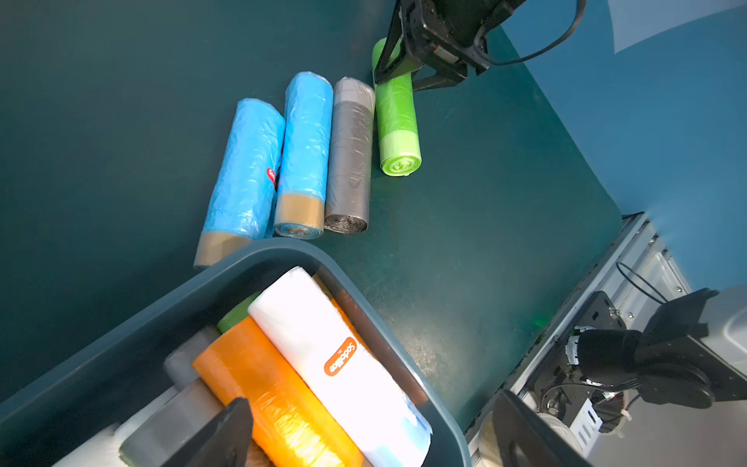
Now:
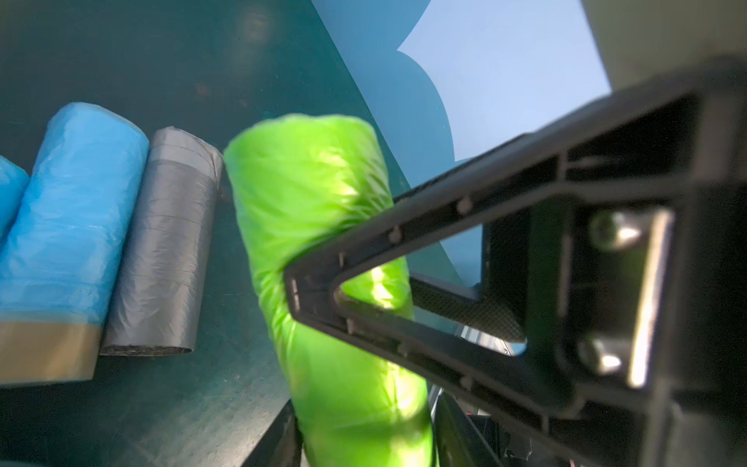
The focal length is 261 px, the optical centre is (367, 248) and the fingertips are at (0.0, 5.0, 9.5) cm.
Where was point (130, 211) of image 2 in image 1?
[329, 137]
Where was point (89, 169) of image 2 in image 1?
[310, 112]
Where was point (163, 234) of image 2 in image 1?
[348, 150]
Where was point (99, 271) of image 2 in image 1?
[321, 172]
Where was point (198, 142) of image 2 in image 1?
[360, 84]
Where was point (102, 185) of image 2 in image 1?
[317, 122]
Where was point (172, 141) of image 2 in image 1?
[346, 87]
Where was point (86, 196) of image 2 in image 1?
[311, 129]
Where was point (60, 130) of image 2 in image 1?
[295, 92]
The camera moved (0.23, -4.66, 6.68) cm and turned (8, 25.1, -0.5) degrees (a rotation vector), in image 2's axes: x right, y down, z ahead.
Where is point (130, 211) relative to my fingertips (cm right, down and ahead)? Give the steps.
Same point in image 1: (329, 137)
Lens distortion: small
Without the rotation = (329, 137) rotated by (-8, -25.1, 0.5) degrees = (202, 162)
Disparity in x = 202 - 130 = 72 px
Pixels from centre = 202 - 367 = -165 px
Depth = (focal length * move right - pixels from centre * move ahead) / disparity = (261 * 0.23 - (-165) * 6.68) / 72 = (60.03 - (-1102.2)) / 72 = 1162.23 / 72 = 16.1 cm
Right of the camera = (x - centre x) * depth / focal length = (130 - 367) * 16.1 / 261 = -14.6 cm
Down from the camera = (y - centre y) * depth / focal length = (211 - 248) * 16.1 / 261 = -2.3 cm
Offset = (right, down, depth) - fingertips = (-14.6, -2.3, 16.1) - (0.0, 5.0, 9.5) = (-14.6, -7.3, 6.6) cm
If I closed now, would that point be between the fingertips? no
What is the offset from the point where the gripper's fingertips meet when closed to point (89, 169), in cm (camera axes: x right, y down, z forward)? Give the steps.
Same point in image 1: (310, 112)
Lens distortion: small
Without the rotation = (310, 112) rotated by (-8, -25.1, 0.5) degrees = (178, 131)
Disparity in x = 178 - 89 = 89 px
Pixels from centre = 178 - 367 = -189 px
Depth = (focal length * move right - pixels from centre * move ahead) / disparity = (261 * 0.23 - (-189) * 6.68) / 89 = (60.03 - (-1262.52)) / 89 = 1322.55 / 89 = 14.9 cm
Right of the camera ~ -15.9 cm
Down from the camera ~ -4.3 cm
Offset = (right, down, depth) - fingertips = (-15.9, -4.3, 14.9) - (0.0, 5.0, 9.5) = (-15.9, -9.3, 5.4) cm
If I closed now, would that point be between the fingertips? no
